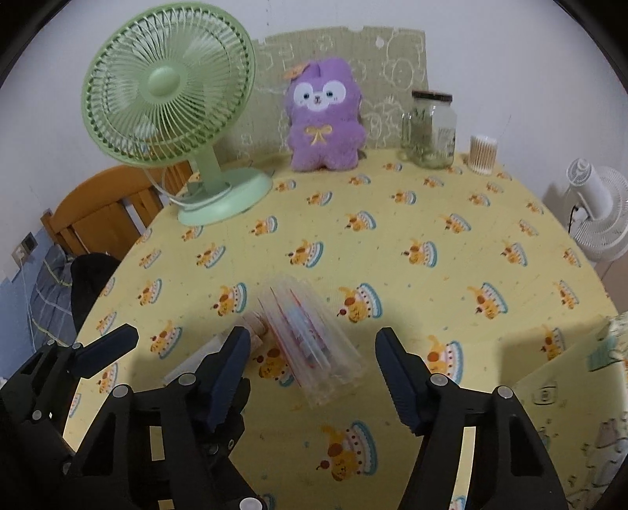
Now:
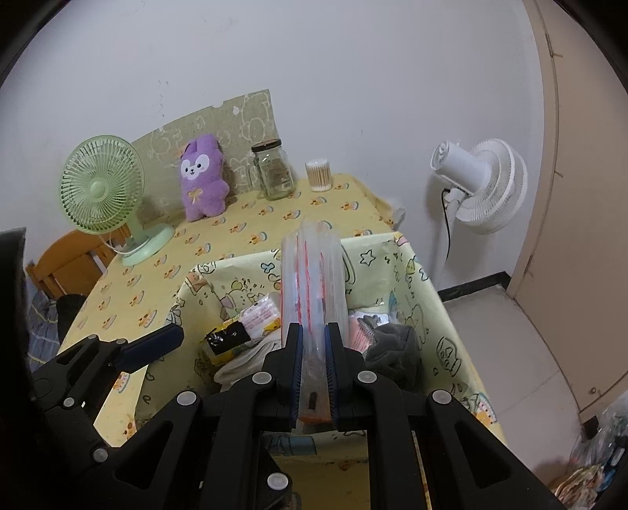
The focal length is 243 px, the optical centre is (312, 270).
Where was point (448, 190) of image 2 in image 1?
[577, 209]
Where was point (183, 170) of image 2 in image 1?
[299, 95]
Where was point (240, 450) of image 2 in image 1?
on the gripper
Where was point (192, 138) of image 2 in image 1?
[311, 59]
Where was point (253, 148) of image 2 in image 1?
[418, 93]
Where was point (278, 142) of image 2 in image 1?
[448, 97]
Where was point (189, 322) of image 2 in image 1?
moved
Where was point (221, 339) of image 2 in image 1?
moved
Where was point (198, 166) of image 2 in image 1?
[328, 94]
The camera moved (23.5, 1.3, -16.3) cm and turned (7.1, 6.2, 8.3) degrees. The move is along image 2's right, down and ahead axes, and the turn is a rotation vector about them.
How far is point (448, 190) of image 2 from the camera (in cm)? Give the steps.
In image 1: (577, 209)
Lens distortion: too large to triangulate
Estimated depth ~ 56.6 cm
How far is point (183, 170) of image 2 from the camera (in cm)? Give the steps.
In image 1: (299, 95)
Lens distortion: too large to triangulate
Estimated depth ~ 52.8 cm
